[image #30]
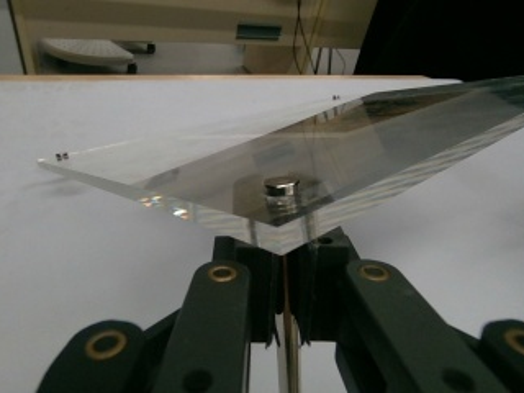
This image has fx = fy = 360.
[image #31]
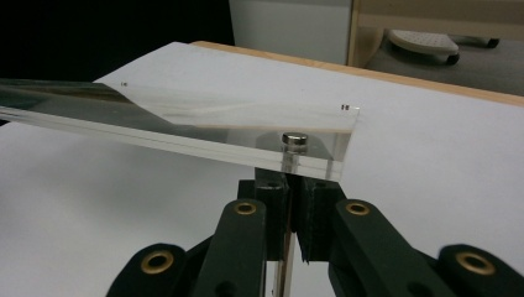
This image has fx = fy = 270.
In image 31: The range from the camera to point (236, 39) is 1.414 metres.
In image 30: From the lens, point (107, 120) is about 0.326 metres away.
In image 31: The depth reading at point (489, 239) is 0.181 metres.
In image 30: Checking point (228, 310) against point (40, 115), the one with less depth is point (228, 310).
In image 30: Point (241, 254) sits 0.081 metres from the camera.
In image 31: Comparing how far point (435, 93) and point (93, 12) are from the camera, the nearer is point (435, 93).
